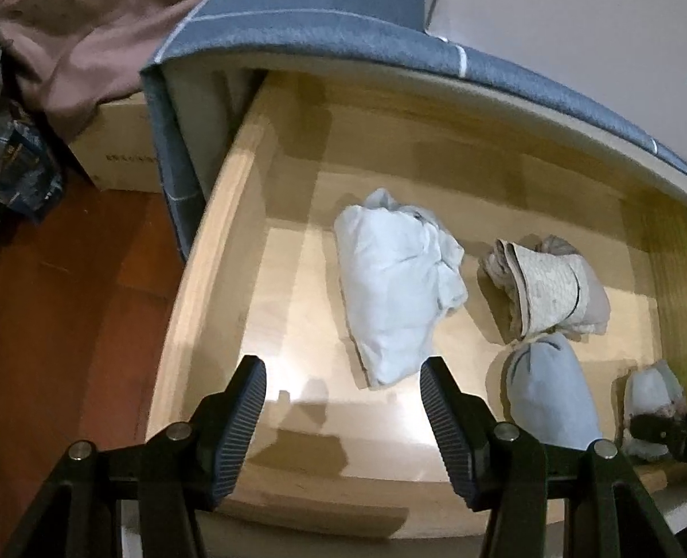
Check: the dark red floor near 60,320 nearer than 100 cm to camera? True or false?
True
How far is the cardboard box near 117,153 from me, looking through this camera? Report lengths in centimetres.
Approximately 48.4 cm
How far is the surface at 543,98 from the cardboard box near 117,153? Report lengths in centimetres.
Approximately 60.9 cm
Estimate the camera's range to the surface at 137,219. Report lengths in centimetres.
Approximately 57.6 cm
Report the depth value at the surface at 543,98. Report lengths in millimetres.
Approximately 124 mm
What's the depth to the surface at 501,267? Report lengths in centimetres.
Approximately 21.4 cm
